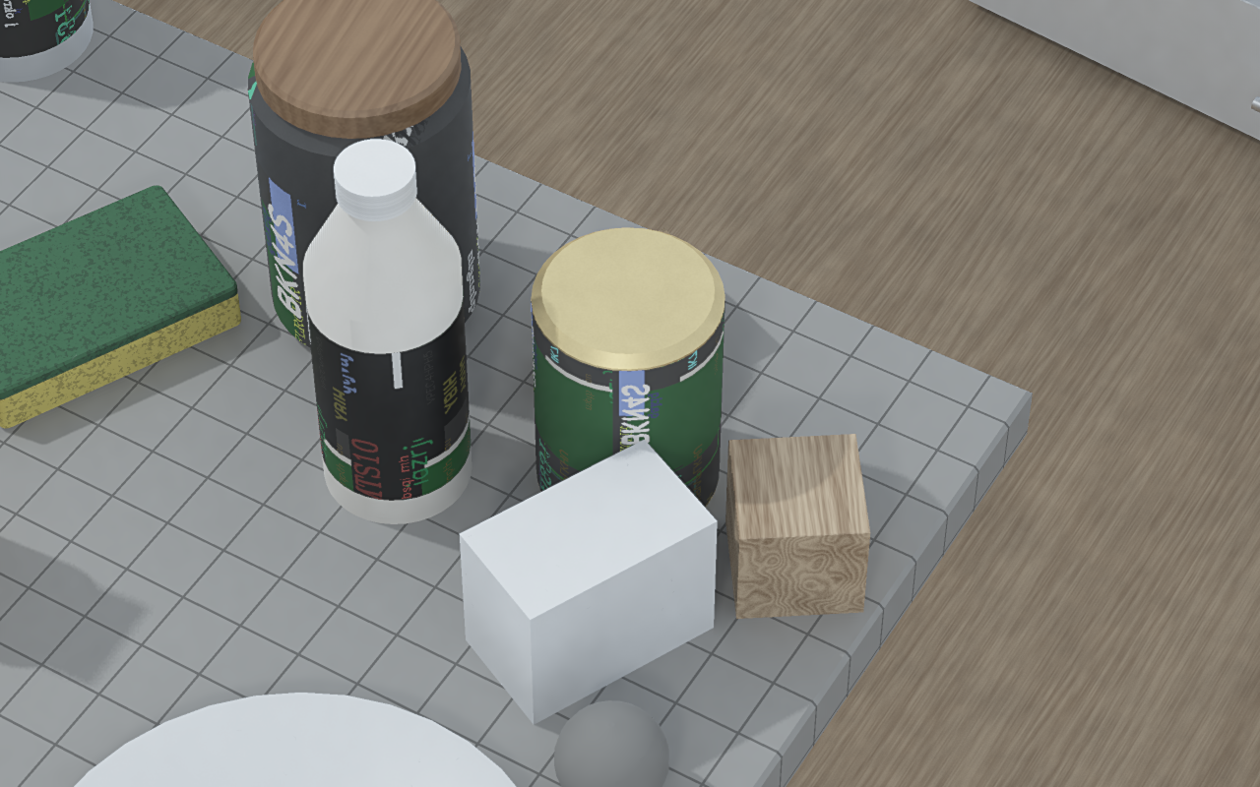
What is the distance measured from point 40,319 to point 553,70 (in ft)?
4.708

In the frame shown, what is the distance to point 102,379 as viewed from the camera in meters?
1.384

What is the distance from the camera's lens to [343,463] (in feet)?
4.340

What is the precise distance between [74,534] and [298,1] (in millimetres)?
231

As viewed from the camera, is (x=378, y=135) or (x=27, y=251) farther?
(x=27, y=251)

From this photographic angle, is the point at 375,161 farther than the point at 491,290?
No

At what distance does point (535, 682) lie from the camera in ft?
4.122

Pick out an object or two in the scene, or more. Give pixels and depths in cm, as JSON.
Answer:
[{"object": "bottle", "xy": [388, 343], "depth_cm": 126.0}, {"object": "block", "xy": [589, 580], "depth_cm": 123.8}]

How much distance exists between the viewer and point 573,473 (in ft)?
4.296

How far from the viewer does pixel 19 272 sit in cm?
139.8

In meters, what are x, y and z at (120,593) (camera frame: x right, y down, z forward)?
(-0.200, 0.079, 1.317)

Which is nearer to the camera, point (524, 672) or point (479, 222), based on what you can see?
point (524, 672)

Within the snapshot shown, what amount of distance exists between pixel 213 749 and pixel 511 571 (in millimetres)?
131

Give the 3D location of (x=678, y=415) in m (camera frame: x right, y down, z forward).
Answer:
(0.019, 0.008, 1.281)

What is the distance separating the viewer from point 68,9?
1.497 metres

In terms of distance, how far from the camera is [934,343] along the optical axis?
8.469ft

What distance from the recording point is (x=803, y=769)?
2317 millimetres

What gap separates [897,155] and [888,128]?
33mm
